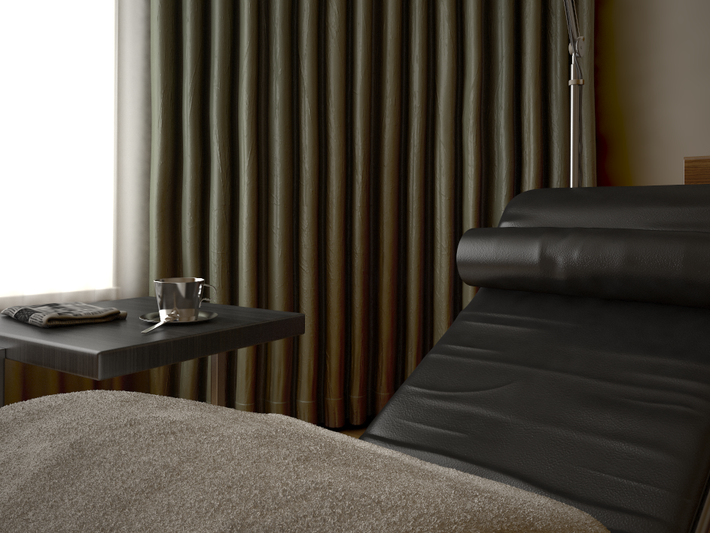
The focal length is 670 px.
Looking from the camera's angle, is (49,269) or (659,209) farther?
(49,269)

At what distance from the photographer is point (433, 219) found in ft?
7.64

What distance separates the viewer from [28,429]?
71 cm

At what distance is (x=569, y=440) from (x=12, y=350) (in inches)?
36.9

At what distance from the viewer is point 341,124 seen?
2.20m

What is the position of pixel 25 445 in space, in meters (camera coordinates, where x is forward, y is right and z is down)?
(0.66, -0.32, 0.17)

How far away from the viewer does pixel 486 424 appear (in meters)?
1.15

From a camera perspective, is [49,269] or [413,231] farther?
[413,231]

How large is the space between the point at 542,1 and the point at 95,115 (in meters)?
1.56

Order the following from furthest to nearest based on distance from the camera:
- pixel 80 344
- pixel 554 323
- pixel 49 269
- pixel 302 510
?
1. pixel 49 269
2. pixel 554 323
3. pixel 80 344
4. pixel 302 510

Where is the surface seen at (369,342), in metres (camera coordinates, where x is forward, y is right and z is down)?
(2.37, 0.05, 0.27)

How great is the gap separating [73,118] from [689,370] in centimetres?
187

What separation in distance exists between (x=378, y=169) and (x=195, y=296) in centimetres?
113

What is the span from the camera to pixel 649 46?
228cm

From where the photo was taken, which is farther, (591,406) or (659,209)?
(659,209)

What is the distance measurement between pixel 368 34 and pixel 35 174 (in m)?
1.15

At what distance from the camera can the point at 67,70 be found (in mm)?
2064

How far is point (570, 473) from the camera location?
3.29ft

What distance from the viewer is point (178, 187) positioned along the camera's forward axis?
2263mm

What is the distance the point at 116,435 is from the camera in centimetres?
67

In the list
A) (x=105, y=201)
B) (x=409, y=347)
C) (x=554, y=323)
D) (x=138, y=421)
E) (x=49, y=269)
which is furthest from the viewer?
(x=409, y=347)

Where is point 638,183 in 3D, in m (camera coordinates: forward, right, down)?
(2.34, 1.01, -0.29)

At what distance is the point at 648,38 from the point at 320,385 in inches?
65.8
